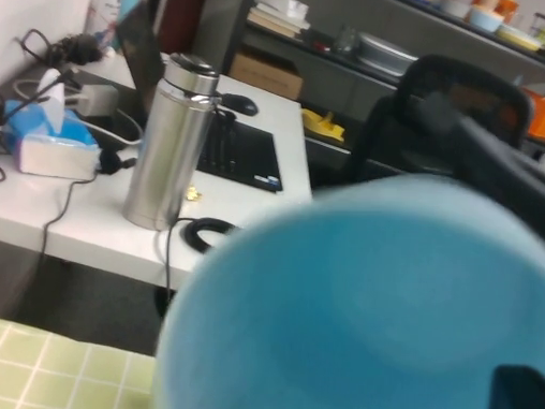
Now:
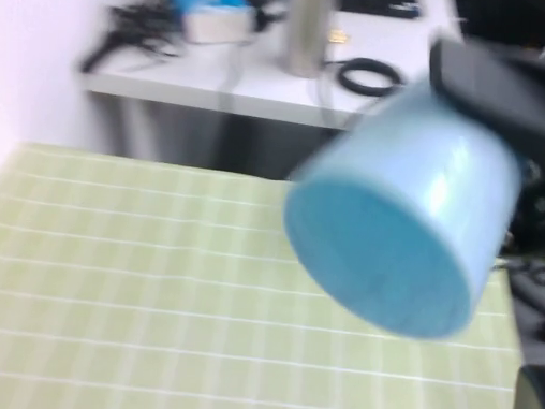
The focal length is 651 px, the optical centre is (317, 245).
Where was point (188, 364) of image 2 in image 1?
out of view
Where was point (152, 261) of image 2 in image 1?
out of view
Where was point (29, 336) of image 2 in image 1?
out of view
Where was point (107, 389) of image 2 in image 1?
out of view
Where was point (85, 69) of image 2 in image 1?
out of view
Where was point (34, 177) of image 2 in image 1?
out of view
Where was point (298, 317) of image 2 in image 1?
out of view
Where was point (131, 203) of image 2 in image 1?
out of view
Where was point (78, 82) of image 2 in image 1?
out of view
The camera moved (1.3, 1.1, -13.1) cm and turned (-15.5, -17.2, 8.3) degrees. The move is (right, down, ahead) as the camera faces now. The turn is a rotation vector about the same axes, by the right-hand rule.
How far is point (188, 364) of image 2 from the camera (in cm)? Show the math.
In image 1: out of view, so can't triangulate
Estimated depth ≈ 58.0 cm
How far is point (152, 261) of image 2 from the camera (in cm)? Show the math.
In image 1: out of view, so can't triangulate
Estimated depth ≈ 66.9 cm
